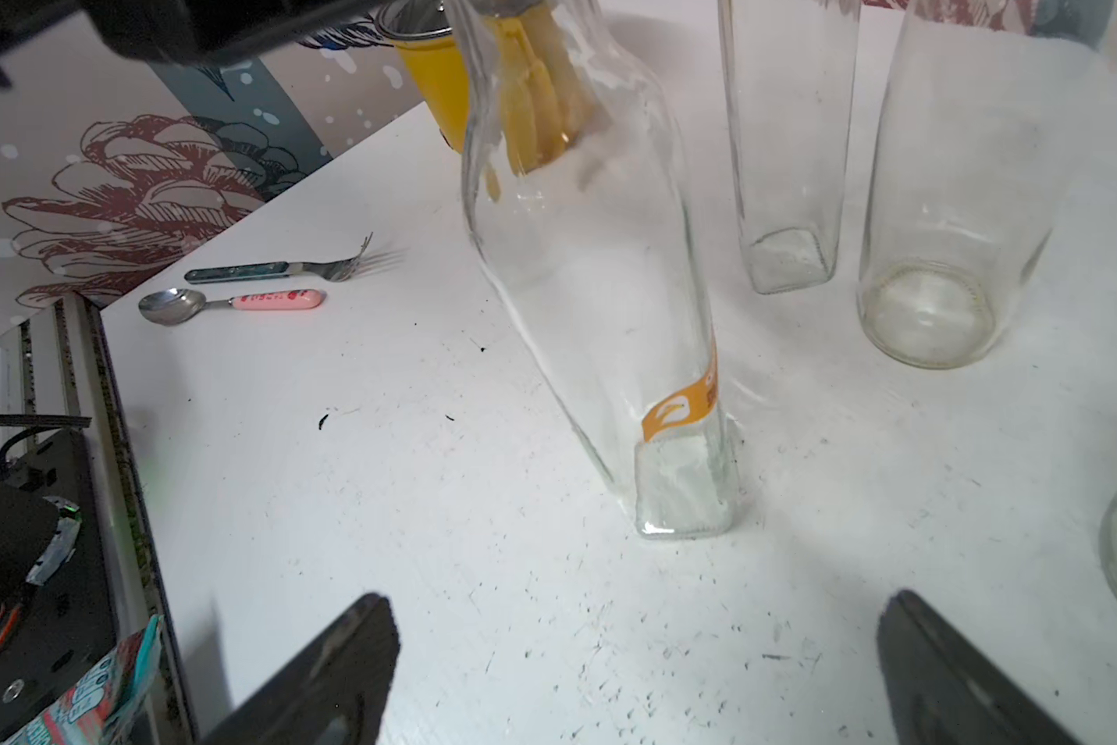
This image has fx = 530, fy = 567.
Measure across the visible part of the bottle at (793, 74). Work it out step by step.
Real span: about 5.8 cm
Opposite edges: (725, 74), (854, 74)
Span in pixels = 854 - 725 = 129 px
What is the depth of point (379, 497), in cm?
30.8
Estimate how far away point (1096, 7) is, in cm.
14.7
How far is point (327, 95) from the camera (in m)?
0.61
